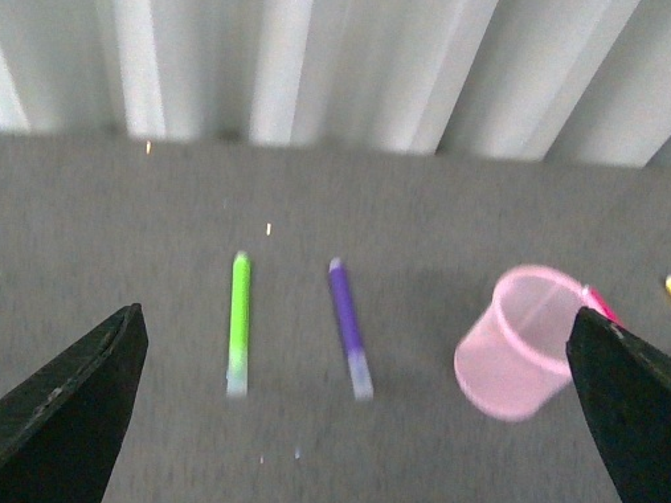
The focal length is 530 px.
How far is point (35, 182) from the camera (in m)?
0.542
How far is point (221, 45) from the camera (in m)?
0.575
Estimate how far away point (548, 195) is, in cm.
65.3
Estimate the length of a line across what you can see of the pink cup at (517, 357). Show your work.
True size ≈ 13.0 cm
Endpoints: (483, 412), (568, 276)
Size in the image = √((568 - 483)² + (412 - 276)²) = 160 px
